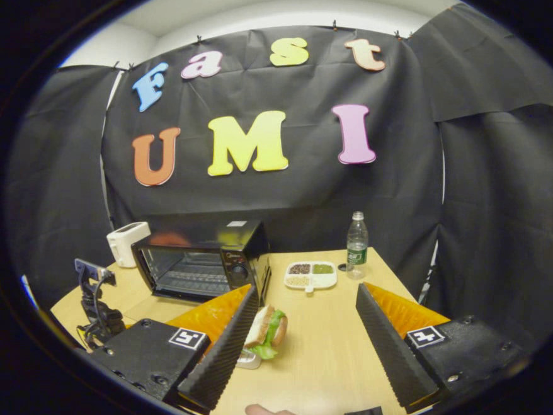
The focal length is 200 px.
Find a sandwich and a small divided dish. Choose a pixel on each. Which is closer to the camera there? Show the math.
Sandwich: at (269, 324), depth ≈ 26.7 cm
Small divided dish: at (312, 274), depth ≈ 61.5 cm
Compare the depths: 26.7 < 61.5
Answer: sandwich
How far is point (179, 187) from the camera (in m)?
0.811
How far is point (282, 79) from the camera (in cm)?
74.2
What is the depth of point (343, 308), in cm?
43.9
